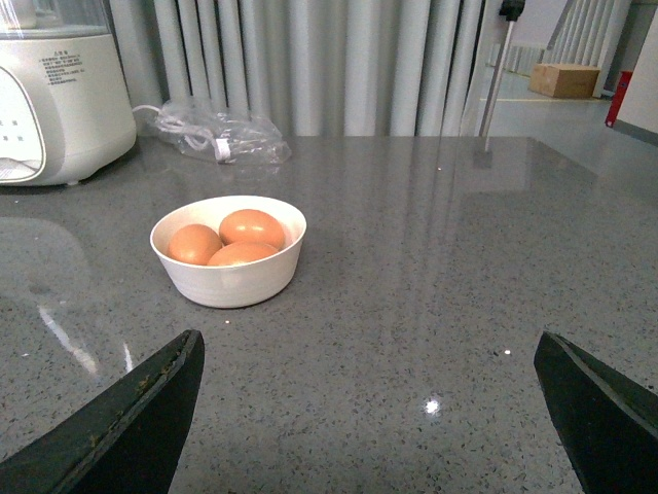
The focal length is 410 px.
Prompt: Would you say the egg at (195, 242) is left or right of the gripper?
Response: Left

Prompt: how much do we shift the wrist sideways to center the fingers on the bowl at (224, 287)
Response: Left by 3.2 inches

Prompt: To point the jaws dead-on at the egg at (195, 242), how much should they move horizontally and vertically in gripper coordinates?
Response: Left by 4.4 inches, down by 3.2 inches

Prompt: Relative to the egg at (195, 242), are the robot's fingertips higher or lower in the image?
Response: Lower

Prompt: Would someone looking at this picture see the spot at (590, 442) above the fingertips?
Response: No

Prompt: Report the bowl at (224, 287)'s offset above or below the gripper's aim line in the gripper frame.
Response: Down by 3.8 inches

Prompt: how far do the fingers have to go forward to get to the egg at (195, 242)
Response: 7.9 inches

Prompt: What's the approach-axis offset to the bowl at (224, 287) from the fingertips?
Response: 6.4 inches

